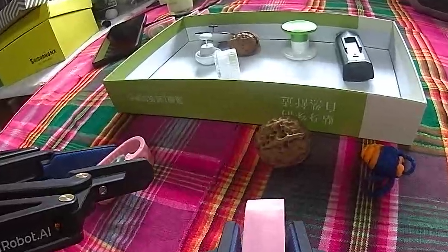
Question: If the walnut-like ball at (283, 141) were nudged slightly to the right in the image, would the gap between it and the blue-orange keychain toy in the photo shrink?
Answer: Yes

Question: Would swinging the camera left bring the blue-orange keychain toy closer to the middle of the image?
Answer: No

